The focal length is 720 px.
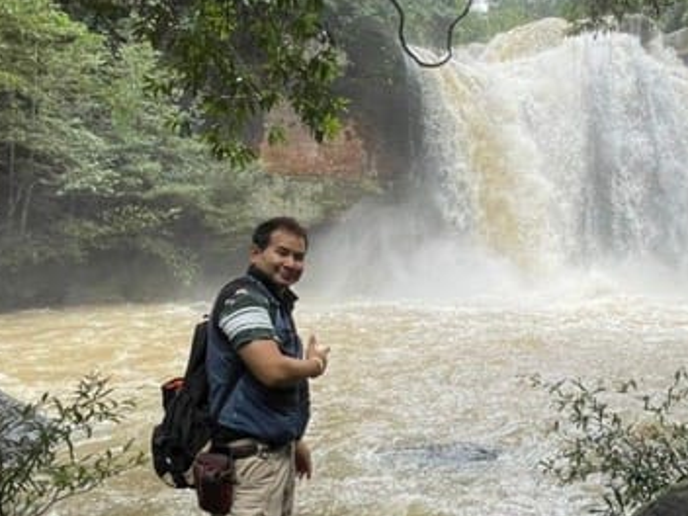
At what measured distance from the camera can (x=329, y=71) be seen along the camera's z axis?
156 inches

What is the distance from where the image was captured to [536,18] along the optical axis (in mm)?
32512

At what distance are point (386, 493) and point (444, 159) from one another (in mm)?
16624

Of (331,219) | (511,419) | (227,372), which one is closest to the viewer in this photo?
(227,372)

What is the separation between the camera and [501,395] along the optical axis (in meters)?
8.54

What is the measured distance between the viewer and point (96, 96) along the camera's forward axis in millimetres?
16927

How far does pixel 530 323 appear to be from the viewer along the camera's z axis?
13.9 metres

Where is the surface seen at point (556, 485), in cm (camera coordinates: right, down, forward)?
(172, 181, 553)

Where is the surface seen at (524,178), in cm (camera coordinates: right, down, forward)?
(551, -235, 2088)

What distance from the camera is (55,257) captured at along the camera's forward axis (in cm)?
2002

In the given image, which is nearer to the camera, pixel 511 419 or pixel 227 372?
pixel 227 372

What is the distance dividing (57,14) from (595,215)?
47.2 ft

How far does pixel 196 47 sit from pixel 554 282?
696 inches

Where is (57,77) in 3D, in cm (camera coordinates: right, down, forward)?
(-578, -377, 1613)

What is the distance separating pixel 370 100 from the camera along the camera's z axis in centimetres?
2191

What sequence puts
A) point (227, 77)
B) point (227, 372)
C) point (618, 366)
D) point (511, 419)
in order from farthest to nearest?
point (618, 366) → point (511, 419) → point (227, 77) → point (227, 372)

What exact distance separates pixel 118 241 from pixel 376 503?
16517 millimetres

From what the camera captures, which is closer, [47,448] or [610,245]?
[47,448]

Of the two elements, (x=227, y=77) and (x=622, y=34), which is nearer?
(x=227, y=77)

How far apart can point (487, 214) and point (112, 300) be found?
35.3 ft

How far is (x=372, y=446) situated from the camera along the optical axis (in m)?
6.85

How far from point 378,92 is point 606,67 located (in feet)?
22.9

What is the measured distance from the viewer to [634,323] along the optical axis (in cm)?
1335
